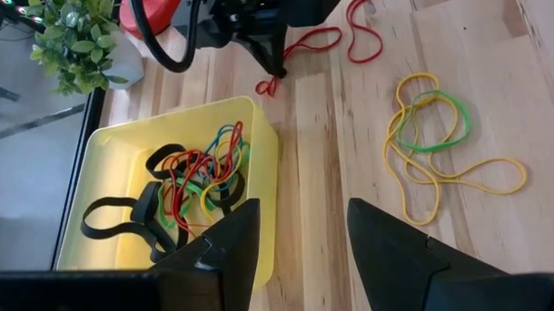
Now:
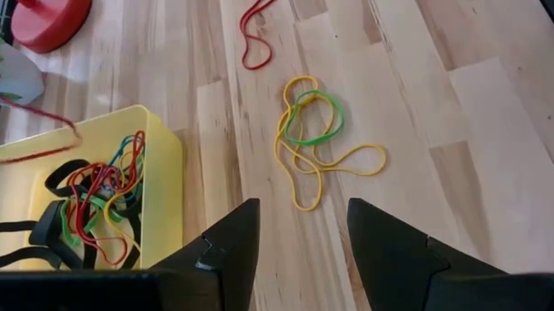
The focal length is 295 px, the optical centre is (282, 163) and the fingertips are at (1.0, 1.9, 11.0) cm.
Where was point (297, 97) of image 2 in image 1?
[413, 97]
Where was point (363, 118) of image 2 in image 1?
[497, 126]
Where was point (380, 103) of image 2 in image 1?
[522, 110]
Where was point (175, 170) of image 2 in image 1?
[270, 164]
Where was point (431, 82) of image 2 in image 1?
out of view
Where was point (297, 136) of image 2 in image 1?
[411, 141]
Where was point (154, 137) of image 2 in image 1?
[255, 129]
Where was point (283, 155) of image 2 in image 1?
[392, 160]
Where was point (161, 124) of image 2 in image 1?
[262, 116]
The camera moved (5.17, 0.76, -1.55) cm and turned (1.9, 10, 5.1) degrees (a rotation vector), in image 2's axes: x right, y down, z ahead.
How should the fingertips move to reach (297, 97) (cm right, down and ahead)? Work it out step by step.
In image 1: (413, 97)
Lens distortion: small
Corrected for the turn = (413, 97) rotated by (-1.9, -10, -5.1) degrees = (349, 102)
Parallax in x = 349 - 297 = 52 px
Pixels from centre = 349 - 282 = 67 px
Depth = (focal length * move right - pixels from centre * move ahead) / parallax = (295 * 5.17 - 67 * (-1.55)) / 52 = (1525.15 - (-103.85)) / 52 = 1629 / 52 = 31.3 cm
Right of the camera = (x - centre x) * depth / focal length = (297 - 282) * 31.3 / 295 = 1.6 cm
Down from the camera = (y - centre y) * depth / focal length = (97 - 163) * 31.3 / 295 = -7.0 cm
Offset = (right, down, depth) - fingertips = (1.6, -7.0, 31.3) - (1.0, 1.9, 11.0) = (0.6, -8.9, 20.3) cm
Between the fingers? no
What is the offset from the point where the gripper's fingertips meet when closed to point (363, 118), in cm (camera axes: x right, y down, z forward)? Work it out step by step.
In image 1: (497, 126)
Lens distortion: small
Corrected for the turn = (497, 126) rotated by (-1.9, -10, -5.1) degrees = (423, 124)
Parallax in x = 423 - 363 = 60 px
Pixels from centre = 423 - 282 = 141 px
Depth = (focal length * move right - pixels from centre * move ahead) / parallax = (295 * 5.17 - 141 * (-1.55)) / 60 = (1525.15 - (-218.55)) / 60 = 1743.7 / 60 = 29.1 cm
Right of the camera = (x - centre x) * depth / focal length = (363 - 282) * 29.1 / 295 = 8.0 cm
Down from the camera = (y - centre y) * depth / focal length = (118 - 163) * 29.1 / 295 = -4.4 cm
Offset = (right, down, depth) - fingertips = (8.0, -4.4, 29.1) - (1.0, 1.9, 11.0) = (7.0, -6.3, 18.1) cm
Between the fingers? no
